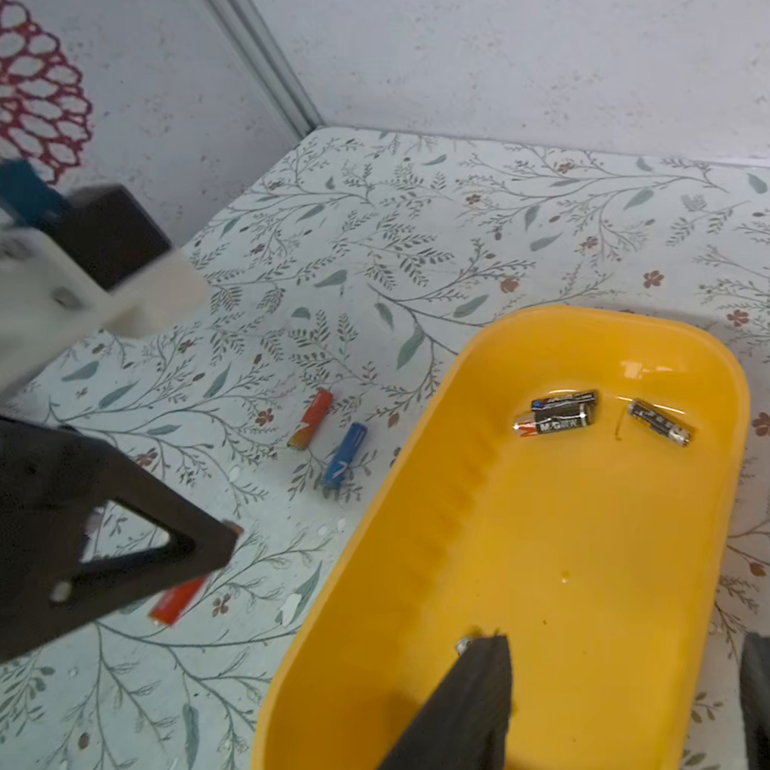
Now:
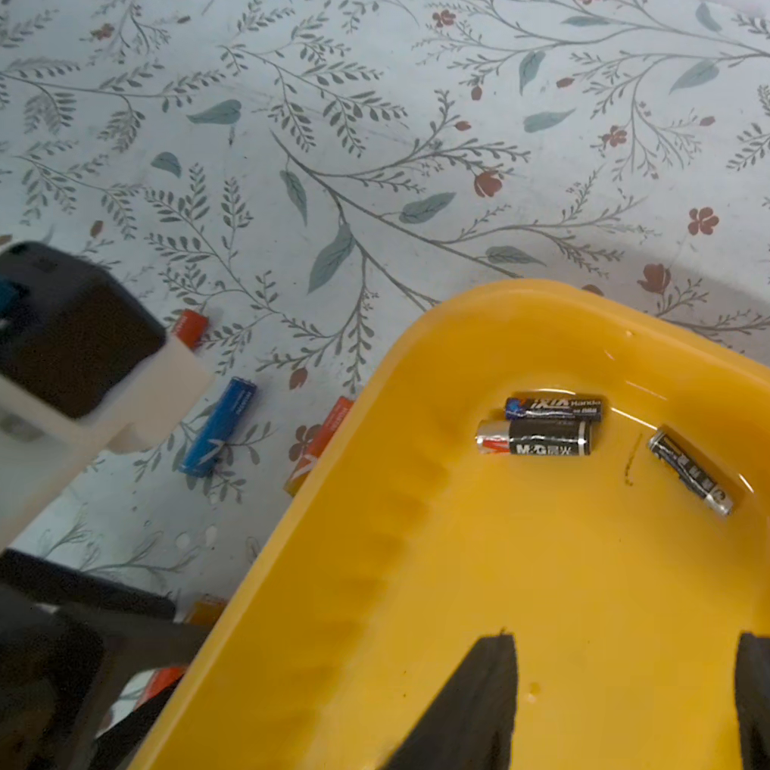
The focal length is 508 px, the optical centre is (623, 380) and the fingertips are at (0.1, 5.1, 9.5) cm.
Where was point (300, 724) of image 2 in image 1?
[408, 617]
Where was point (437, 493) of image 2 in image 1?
[491, 466]
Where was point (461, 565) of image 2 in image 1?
[510, 510]
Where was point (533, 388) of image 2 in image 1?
[549, 391]
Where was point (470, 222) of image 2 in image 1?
[500, 308]
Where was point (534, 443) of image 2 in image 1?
[552, 421]
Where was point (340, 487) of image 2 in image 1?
[422, 458]
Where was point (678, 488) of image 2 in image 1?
[650, 434]
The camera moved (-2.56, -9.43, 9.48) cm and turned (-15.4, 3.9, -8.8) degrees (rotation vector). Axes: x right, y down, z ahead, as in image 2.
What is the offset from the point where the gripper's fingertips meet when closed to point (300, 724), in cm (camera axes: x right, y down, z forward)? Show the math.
Match in image 1: (408, 617)
Lens distortion: small
With the camera's turn undone = (408, 617) rotated by (15.4, -3.9, 8.8) degrees = (361, 436)
Disparity in y = 436 - 724 = -288 px
Pixels from centre = 436 - 380 = 56 px
Depth = (focal length × move down - pixels from centre × move ahead) / disparity = (508 × (-9.43) - 56 × 9.48) / (-288) = (-4790.44 - 530.88) / (-288) = -5321.32 / (-288) = 18.5 cm
Right of the camera ≈ -11.8 cm
Down from the camera ≈ 11.7 cm
From the fingertips = (right, down, depth) - fingertips = (-11.8, 11.7, 18.5) - (0.1, 5.1, 9.5) = (-11.9, 6.6, 9.0) cm
Between the fingers? no
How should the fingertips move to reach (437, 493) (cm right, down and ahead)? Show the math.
Match in image 1: (491, 466)
Lens distortion: small
With the camera's turn undone = (491, 466) rotated by (15.4, -3.9, 8.8) degrees = (453, 305)
Disparity in y = 305 - 493 = -188 px
Pixels from centre = 305 - 380 = -75 px
Depth = (focal length × move down - pixels from centre × move ahead) / disparity = (508 × (-9.43) - (-75) × 9.48) / (-188) = (-4790.44 - (-711)) / (-188) = -4079.44 / (-188) = 21.7 cm
Right of the camera ≈ -8.0 cm
Down from the camera ≈ 4.5 cm
From the fingertips = (right, down, depth) - fingertips = (-8.0, 4.5, 21.7) - (0.1, 5.1, 9.5) = (-8.1, -0.6, 12.2) cm
Between the fingers? no
